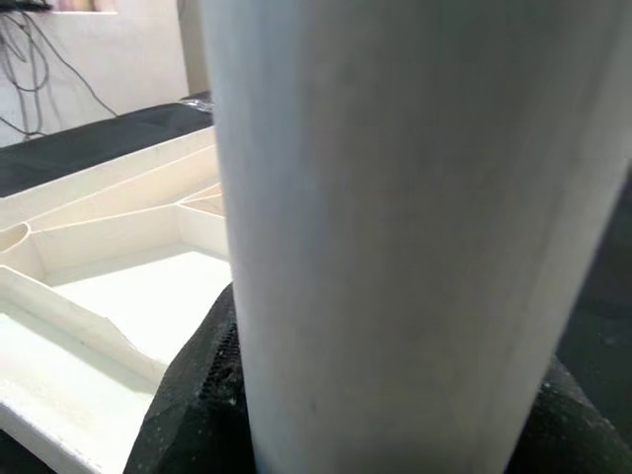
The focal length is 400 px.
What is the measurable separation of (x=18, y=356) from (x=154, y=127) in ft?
2.087

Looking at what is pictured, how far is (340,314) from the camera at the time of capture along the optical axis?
0.052 m

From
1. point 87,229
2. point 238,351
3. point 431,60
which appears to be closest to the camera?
point 431,60

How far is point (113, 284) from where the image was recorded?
0.243m

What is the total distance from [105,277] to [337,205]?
0.245 metres

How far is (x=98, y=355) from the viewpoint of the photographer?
0.635ft

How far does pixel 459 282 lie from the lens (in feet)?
0.160

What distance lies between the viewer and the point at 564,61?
0.040 meters

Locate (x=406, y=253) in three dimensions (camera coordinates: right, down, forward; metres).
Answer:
(0.010, 0.002, 0.047)

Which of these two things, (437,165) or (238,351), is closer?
(437,165)

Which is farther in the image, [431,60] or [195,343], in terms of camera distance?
[195,343]

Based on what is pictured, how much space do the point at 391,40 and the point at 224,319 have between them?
0.054 metres

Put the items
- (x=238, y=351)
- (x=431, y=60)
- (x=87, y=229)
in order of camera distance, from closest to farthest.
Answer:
(x=431, y=60)
(x=238, y=351)
(x=87, y=229)

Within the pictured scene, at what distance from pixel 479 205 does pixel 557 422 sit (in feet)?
0.137

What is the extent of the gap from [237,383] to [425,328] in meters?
0.030

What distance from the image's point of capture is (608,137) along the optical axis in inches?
1.80

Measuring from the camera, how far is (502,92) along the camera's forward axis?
0.132ft

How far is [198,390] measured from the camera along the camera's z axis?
6.0 cm

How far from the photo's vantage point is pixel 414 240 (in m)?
0.046

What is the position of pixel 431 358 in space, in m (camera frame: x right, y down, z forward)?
(0.015, 0.017, 0.054)

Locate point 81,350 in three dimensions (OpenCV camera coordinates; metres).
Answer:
(-0.117, 0.057, 0.197)

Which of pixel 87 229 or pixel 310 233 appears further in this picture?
pixel 87 229

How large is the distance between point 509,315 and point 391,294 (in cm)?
1.7
